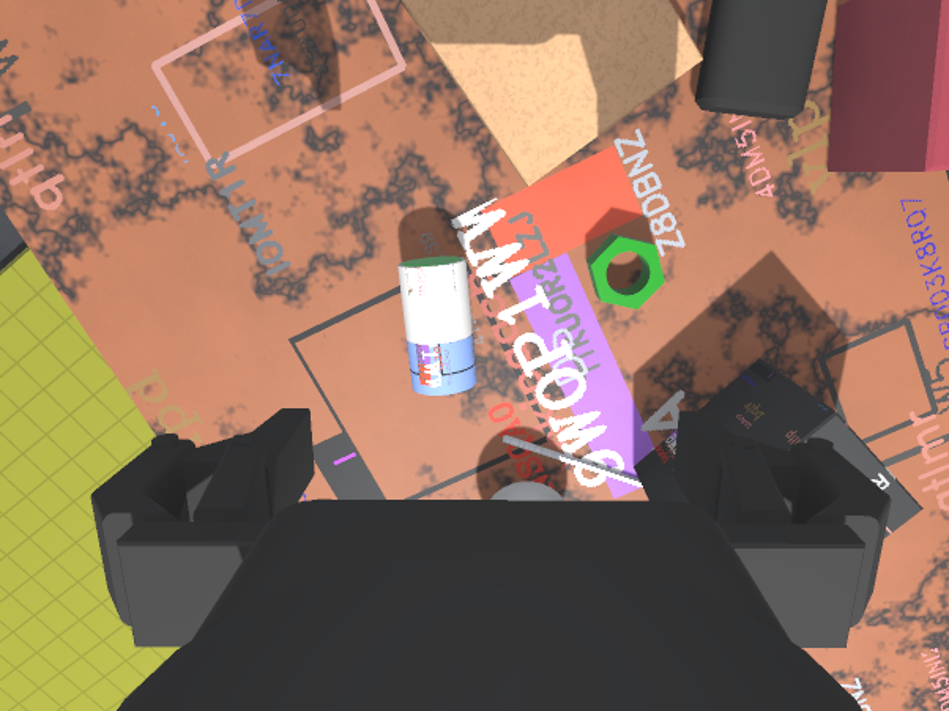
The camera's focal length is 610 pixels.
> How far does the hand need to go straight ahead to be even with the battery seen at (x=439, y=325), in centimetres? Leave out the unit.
9.0
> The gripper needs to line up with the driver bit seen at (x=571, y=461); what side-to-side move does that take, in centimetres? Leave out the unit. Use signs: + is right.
+3.3
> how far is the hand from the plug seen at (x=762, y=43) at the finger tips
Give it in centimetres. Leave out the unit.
16.9
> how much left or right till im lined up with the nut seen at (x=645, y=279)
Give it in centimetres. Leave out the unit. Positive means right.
+5.9
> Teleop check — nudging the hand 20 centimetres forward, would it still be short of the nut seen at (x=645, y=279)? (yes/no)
no
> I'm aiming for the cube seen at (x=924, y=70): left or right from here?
right
